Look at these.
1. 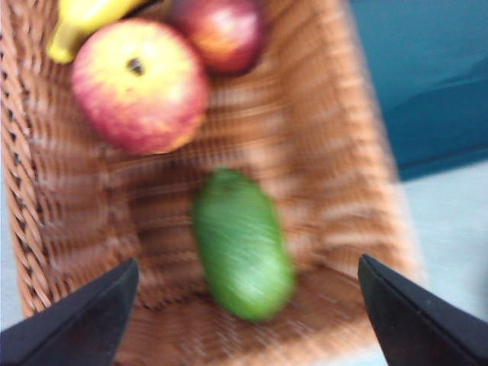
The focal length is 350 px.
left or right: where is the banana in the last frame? left
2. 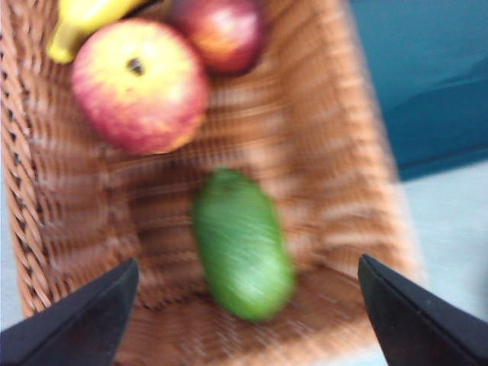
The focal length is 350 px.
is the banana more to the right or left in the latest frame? left
